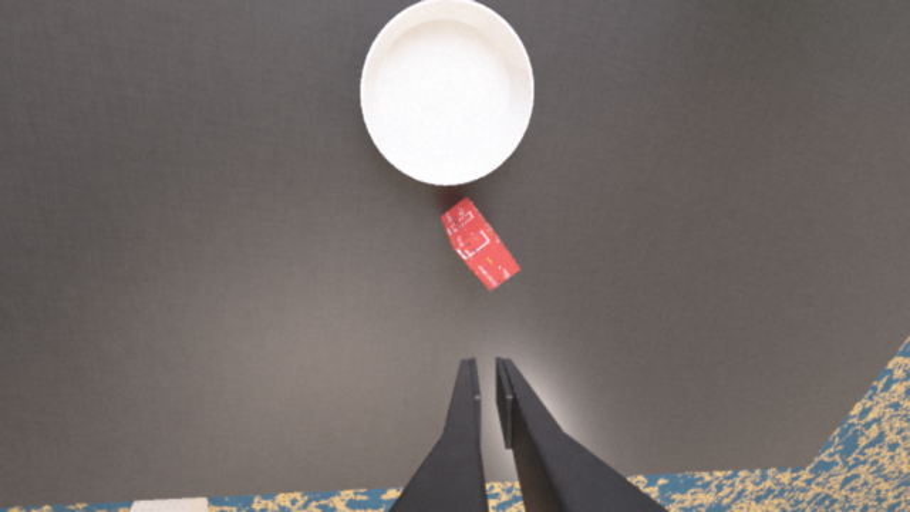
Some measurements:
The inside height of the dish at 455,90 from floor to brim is 2.5 centimetres.
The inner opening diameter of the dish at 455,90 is 12.1 centimetres.
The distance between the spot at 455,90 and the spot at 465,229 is 10.6 centimetres.
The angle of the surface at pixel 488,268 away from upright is 90°.
